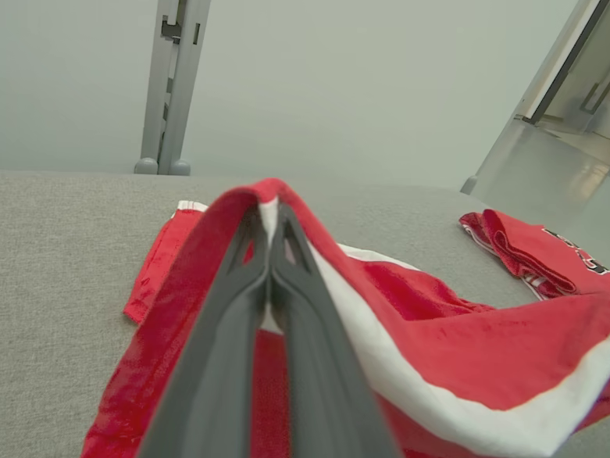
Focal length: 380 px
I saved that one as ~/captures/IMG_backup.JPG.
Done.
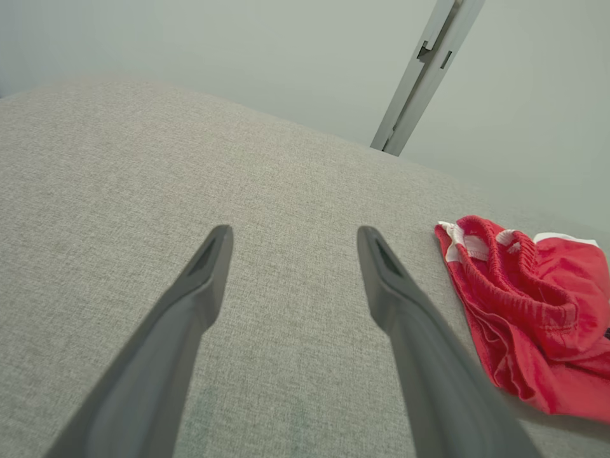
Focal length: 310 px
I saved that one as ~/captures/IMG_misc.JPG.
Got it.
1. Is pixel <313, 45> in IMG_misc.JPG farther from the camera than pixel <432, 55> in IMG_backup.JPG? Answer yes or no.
No.
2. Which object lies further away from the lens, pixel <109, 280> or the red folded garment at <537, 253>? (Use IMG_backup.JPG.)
red folded garment at <537, 253>
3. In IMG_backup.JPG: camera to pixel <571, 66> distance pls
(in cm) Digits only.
366.1
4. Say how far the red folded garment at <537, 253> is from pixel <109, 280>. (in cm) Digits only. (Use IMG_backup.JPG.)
49.5
